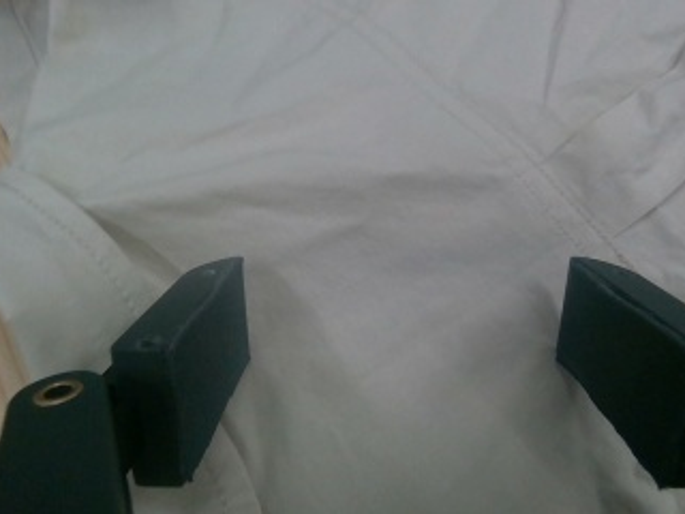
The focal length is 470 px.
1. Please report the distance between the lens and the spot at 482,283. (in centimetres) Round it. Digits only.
9
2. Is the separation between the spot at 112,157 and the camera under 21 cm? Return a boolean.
True
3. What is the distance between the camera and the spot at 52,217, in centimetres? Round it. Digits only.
10
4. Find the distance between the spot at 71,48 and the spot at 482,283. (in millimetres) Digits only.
154
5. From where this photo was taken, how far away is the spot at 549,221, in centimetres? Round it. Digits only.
10
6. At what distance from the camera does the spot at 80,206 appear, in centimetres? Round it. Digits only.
11
